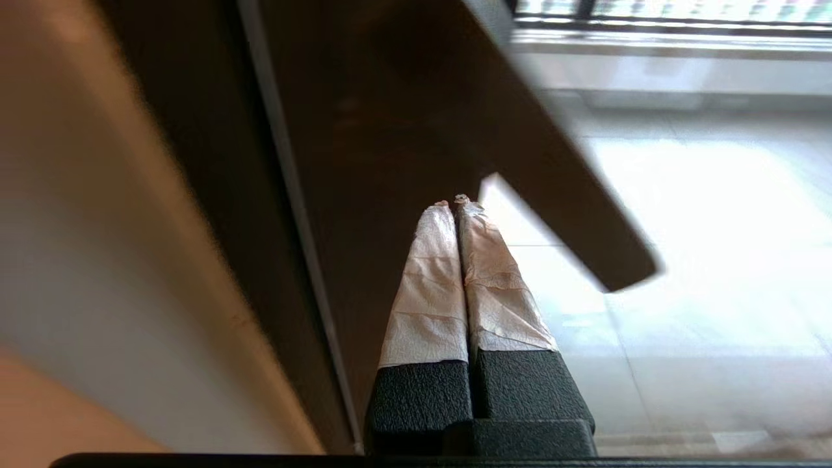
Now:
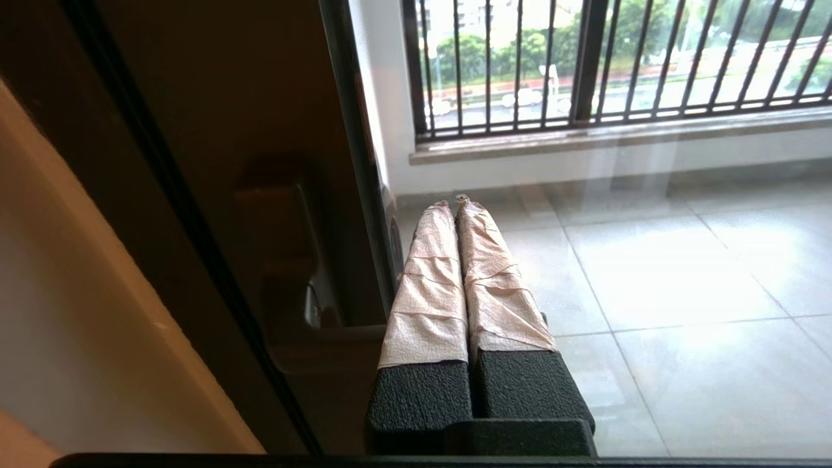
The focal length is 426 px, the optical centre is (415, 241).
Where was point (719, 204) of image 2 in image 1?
[705, 129]
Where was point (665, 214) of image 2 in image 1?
[652, 134]
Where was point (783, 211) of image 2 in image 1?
[764, 143]
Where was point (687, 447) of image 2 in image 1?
[644, 356]
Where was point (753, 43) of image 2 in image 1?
out of view
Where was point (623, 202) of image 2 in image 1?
[611, 116]
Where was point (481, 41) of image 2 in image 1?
out of view
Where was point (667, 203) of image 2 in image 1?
[656, 122]
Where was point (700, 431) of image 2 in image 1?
[658, 342]
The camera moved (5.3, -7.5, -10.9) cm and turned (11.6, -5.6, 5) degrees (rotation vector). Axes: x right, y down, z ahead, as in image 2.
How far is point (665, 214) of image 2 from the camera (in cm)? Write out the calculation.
Same point in image 1: (652, 134)
Lens distortion: small
Without the rotation = (652, 134) rotated by (-11.6, 5.6, -5) degrees = (693, 196)
Shift in x = 693 - 665 = 28 px
Pixels from centre = 693 - 415 = 278 px
Depth = (focal length * move right - pixels from centre * move ahead) / shift = (426 * 5.3 - 278 * (-10.9)) / 28 = (2257.8 - (-3030.2)) / 28 = 5288 / 28 = 188.9 cm
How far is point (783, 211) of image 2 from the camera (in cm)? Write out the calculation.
Same point in image 1: (764, 143)
Lens distortion: small
Without the rotation = (764, 143) rotated by (-11.6, 5.6, -5) degrees = (819, 193)
Shift in x = 819 - 783 = 36 px
Pixels from centre = 819 - 415 = 404 px
Depth = (focal length * move right - pixels from centre * move ahead) / shift = (426 * 5.3 - 404 * (-10.9)) / 36 = (2257.8 - (-4403.6)) / 36 = 6661.4 / 36 = 185.0 cm
